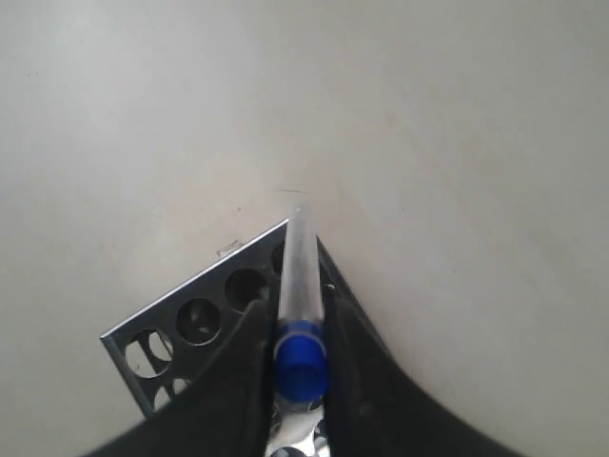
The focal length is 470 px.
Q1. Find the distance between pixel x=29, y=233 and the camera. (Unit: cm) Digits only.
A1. 30.3

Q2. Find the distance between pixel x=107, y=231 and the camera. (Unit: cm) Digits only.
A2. 30.4

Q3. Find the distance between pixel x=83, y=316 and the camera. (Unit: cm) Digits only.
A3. 29.6

